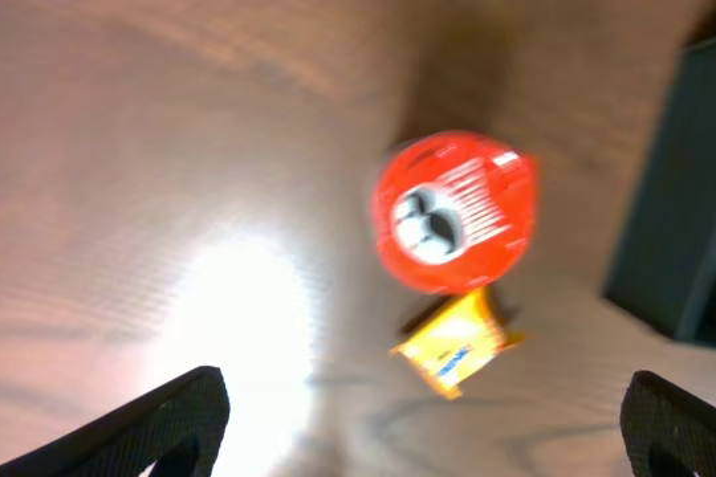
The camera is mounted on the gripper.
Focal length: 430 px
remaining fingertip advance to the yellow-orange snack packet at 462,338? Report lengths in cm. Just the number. 15.4
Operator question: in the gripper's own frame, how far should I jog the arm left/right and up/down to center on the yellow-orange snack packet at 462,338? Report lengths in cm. 2.7 to the right, then 11.0 down
